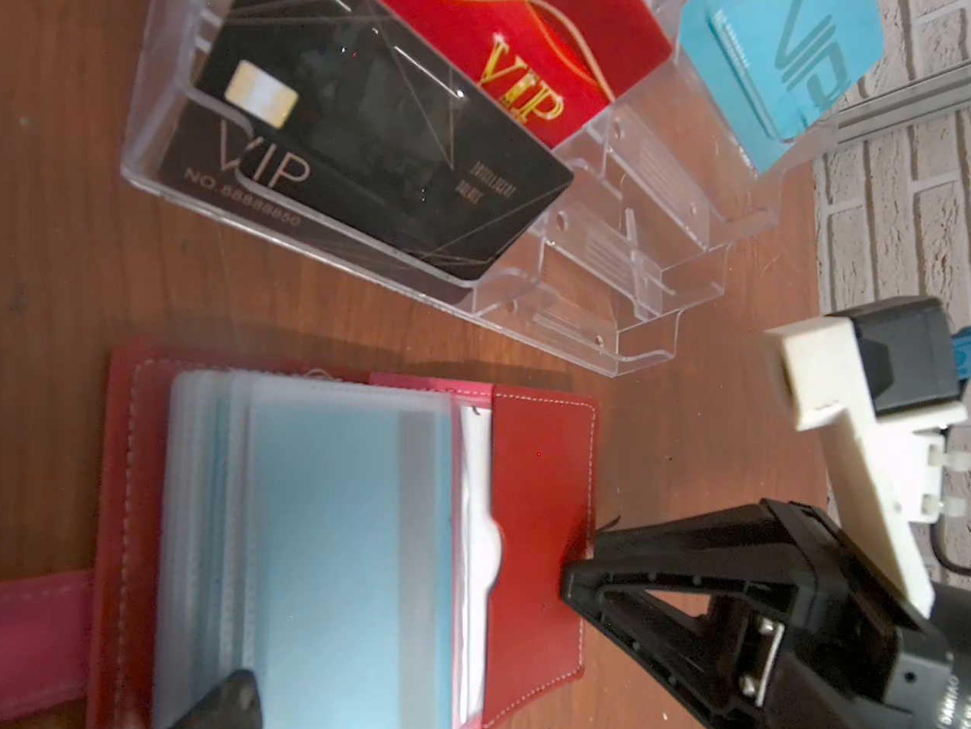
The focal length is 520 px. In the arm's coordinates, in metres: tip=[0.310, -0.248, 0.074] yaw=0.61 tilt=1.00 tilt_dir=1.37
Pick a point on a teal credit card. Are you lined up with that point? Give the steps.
Teal credit card: at (328, 554)
Spot straight below the gripper: (372, 646)
Gap right in the picture ≈ -0.013 m
Gap up in the picture ≈ 0.021 m
Picture right, in the arm's axes = (cos(yaw), sin(yaw)) = (cos(0.61), sin(0.61)) = (0.820, 0.573)
Picture up, in the arm's axes = (-sin(yaw), cos(yaw)) = (-0.573, 0.820)
Move = gap right × picture right + gap up × picture up = -0.013 × (0.820, 0.573) + 0.021 × (-0.573, 0.820) = (-0.023, 0.010) m
New position = tip + move = (0.310, -0.248) + (-0.023, 0.010) = (0.287, -0.238) m
Length of the move = √((-0.023)² + 0.010²) = 0.025 m
Lined up (within 0.02 m)? 0.025 ≥ 0.02, so no
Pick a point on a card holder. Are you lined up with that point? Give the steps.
Card holder: at (540, 522)
Spot straight below the gripper: (372, 646)
Gap right in the picture ≈ 0.075 m
Gap up in the picture ≈ 0.022 m
Picture right, in the arm's axes = (cos(yaw), sin(yaw)) = (cos(0.61), sin(0.61)) = (0.820, 0.573)
Picture up, in the arm's axes = (-sin(yaw), cos(yaw)) = (-0.573, 0.820)
Move = gap right × picture right + gap up × picture up = 0.075 × (0.820, 0.573) + 0.022 × (-0.573, 0.820) = (0.049, 0.061) m
New position = tip + move = (0.310, -0.248) + (0.049, 0.061) = (0.359, -0.187) m
Length of the move = √(0.049² + 0.061²) = 0.078 m
Lined up (within 0.02 m)? 0.078 ≥ 0.02, so no
